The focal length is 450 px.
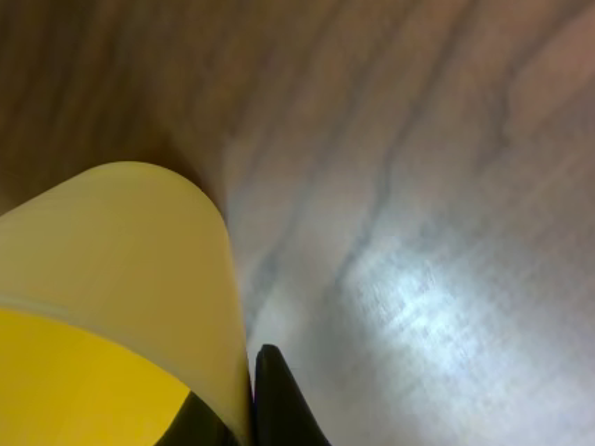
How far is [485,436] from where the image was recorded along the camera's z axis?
0.20 metres

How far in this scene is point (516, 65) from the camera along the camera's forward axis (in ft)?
0.44

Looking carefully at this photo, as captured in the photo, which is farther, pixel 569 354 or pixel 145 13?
pixel 569 354

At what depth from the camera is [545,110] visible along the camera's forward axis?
0.14 meters

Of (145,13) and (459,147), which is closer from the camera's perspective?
(145,13)

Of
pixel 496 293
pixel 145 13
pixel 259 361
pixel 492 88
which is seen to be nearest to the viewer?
pixel 259 361

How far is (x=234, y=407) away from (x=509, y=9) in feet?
0.41

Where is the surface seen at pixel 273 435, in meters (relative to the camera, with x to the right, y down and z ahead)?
(-0.004, 0.031, 0.065)

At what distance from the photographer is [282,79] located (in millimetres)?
127

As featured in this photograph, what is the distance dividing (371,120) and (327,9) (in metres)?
0.03

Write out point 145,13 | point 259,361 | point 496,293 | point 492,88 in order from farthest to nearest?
point 496,293 → point 492,88 → point 145,13 → point 259,361

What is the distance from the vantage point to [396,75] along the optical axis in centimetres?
13.1

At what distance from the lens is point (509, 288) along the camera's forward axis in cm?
16.7

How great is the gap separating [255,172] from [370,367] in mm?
88

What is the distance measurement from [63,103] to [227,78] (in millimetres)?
47

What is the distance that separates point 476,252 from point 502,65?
5.9 cm

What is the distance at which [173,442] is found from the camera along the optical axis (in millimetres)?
61

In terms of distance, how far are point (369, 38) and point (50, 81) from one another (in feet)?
0.29

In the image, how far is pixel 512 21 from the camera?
130 millimetres

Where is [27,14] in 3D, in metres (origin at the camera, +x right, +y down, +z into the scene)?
(-0.071, -0.055, 0.110)

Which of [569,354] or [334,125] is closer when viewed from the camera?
[334,125]

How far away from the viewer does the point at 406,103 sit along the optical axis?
0.14 metres

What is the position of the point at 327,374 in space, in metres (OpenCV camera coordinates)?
(0.011, 0.057, 0.173)
